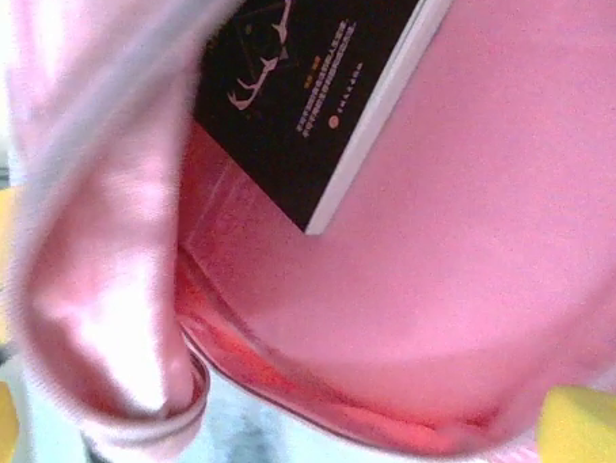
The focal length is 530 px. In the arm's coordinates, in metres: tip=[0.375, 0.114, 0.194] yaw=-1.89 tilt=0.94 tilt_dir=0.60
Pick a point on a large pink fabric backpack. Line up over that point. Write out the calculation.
Large pink fabric backpack: pixel (508, 253)
Where the gripper would land: (572, 325)
Gap right in the picture ≈ -0.022 m
Gap up in the picture ≈ 0.026 m
Picture right, in the arm's axes = (cos(yaw), sin(yaw)) = (cos(-1.89), sin(-1.89)) = (-0.314, -0.949)
Picture up, in the arm's axes = (-sin(yaw), cos(yaw)) = (0.949, -0.314)
Move = gap right * picture right + gap up * picture up = -0.022 * (-0.314, -0.949) + 0.026 * (0.949, -0.314) = (0.032, 0.013) m
Goal = tip + move = (0.375, 0.114) + (0.032, 0.013) = (0.407, 0.127) m
Length of the move = sqrt(0.032^2 + 0.013^2) = 0.035 m
Already lined up (within 0.02 m)? 0.035 >= 0.02, so no
